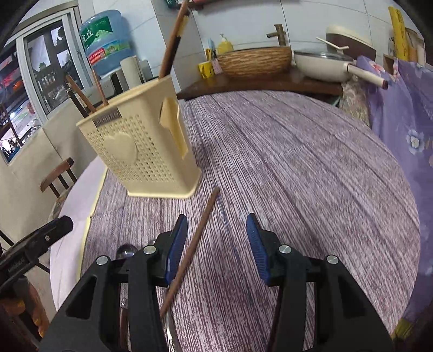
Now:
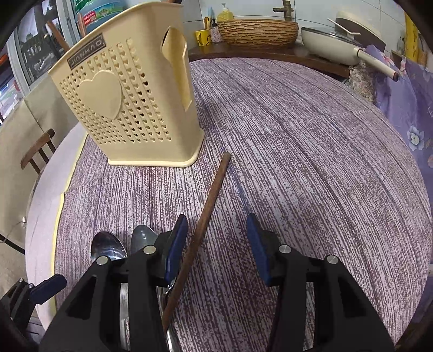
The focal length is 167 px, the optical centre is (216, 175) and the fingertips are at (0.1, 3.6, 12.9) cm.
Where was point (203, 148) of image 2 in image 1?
[200, 183]
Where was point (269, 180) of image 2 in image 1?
[247, 207]
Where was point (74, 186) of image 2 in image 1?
[99, 211]
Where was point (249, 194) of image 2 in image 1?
[230, 218]
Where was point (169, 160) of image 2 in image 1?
[174, 193]
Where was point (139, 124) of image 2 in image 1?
[151, 169]
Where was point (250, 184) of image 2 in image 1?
[232, 210]
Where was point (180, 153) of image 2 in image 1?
[182, 188]
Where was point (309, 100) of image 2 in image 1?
[293, 131]
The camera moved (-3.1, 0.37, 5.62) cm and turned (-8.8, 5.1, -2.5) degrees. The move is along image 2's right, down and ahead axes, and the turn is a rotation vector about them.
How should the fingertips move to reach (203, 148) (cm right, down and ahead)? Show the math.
Match in image 1: (200, 183)
Lens distortion: small
With the camera's turn undone = (200, 183) rotated by (8.8, -5.1, 2.5) degrees = (185, 156)
Parallax in x = 185 - 203 = -18 px
Pixels from centre = 185 - 216 = -31 px
Depth = (focal length · move right - pixels from centre · move ahead) / parallax = (167 · (-3.1) - (-31) · 5.62) / (-18) = (-517.7 - (-174.22)) / (-18) = -343.48 / (-18) = 19.1 cm
Right of the camera = (x - centre x) · depth / focal length = (203 - 216) · 19.1 / 167 = -1.5 cm
Down from the camera = (y - centre y) · depth / focal length = (148 - 175) · 19.1 / 167 = -3.1 cm
Offset = (right, down, depth) - fingertips = (-1.5, -3.1, 19.1) - (0.1, 3.6, 12.9) = (-1.6, -6.7, 6.2) cm
Between the fingers? no
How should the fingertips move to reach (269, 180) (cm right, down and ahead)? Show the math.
Match in image 1: (247, 207)
Lens distortion: small
With the camera's turn undone = (247, 207) rotated by (8.8, -5.1, 2.5) degrees = (231, 182)
Parallax in x = 231 - 269 = -38 px
Pixels from centre = 231 - 216 = 15 px
Depth = (focal length · move right - pixels from centre · move ahead) / parallax = (167 · (-3.1) - 15 · 5.62) / (-38) = (-517.7 - 84.3) / (-38) = -602 / (-38) = 15.8 cm
Right of the camera ≈ 5.2 cm
Down from the camera ≈ 0.5 cm
Offset = (right, down, depth) - fingertips = (5.2, 0.5, 15.8) - (0.1, 3.6, 12.9) = (5.1, -3.1, 2.9) cm
Between the fingers? no
